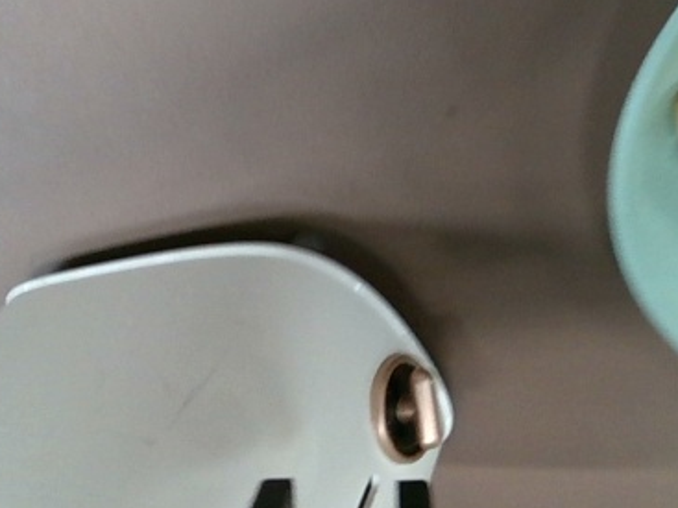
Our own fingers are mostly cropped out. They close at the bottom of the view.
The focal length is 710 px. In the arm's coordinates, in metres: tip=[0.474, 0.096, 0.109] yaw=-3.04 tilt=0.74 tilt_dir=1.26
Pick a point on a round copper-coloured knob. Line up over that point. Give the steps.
Round copper-coloured knob: pixel (409, 411)
Going straight down, the gripper lands at: (486, 178)
Error right in the picture ≈ -0.011 m
Error up in the picture ≈ -0.075 m
Picture right, in the arm's axes = (cos(yaw), sin(yaw)) = (cos(-3.04), sin(-3.04)) = (-0.995, -0.101)
Picture up, in the arm's axes = (-sin(yaw), cos(yaw)) = (0.101, -0.995)
Move = error right * picture right + error up * picture up = -0.011 * (-0.995, -0.101) + (-0.075) * (0.101, -0.995) = (0.003, 0.076) m
New position = tip + move = (0.474, 0.096) + (0.003, 0.076) = (0.477, 0.172) m
Distance to move = sqrt(0.003^2 + 0.076^2) = 0.076 m
Lined up before the move (within 0.02 m)? 0.076 >= 0.02, so no
